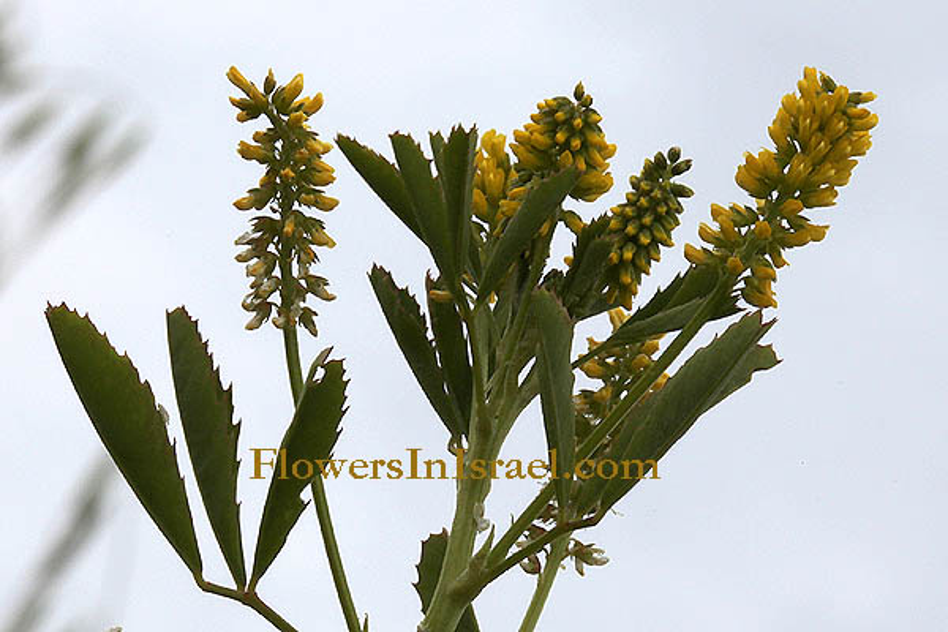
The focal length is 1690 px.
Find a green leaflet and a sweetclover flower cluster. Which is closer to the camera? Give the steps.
Green leaflet: at (209, 433), depth ≈ 14.0 cm
Sweetclover flower cluster: at (285, 201), depth ≈ 16.4 cm
Comparison: 14.0 < 16.4
Answer: green leaflet
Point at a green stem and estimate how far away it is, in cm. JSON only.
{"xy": [618, 414], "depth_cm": 14.5}
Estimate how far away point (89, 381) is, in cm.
13.6
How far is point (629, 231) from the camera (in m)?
0.155
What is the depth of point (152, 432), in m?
0.137
